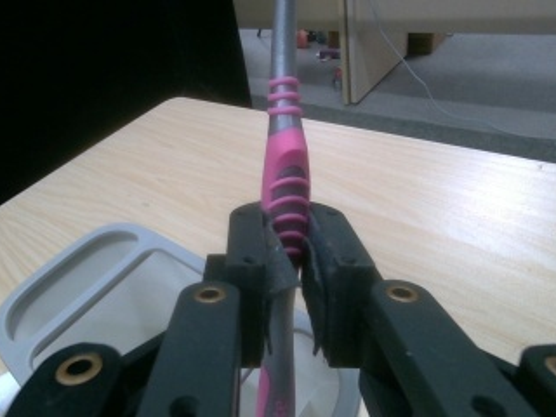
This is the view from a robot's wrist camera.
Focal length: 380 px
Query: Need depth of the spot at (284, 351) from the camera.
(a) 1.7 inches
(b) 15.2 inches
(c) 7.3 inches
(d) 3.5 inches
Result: (d)
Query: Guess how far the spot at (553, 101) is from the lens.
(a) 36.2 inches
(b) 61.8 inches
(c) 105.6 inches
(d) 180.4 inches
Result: (b)
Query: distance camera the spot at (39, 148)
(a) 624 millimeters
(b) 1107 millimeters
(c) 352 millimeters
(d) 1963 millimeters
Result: (a)
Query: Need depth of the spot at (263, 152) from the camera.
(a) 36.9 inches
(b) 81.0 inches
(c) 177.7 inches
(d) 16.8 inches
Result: (d)
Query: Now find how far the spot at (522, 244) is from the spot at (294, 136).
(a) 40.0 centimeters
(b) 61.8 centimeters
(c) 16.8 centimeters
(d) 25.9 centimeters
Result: (d)
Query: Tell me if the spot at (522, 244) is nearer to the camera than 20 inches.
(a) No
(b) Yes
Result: (b)
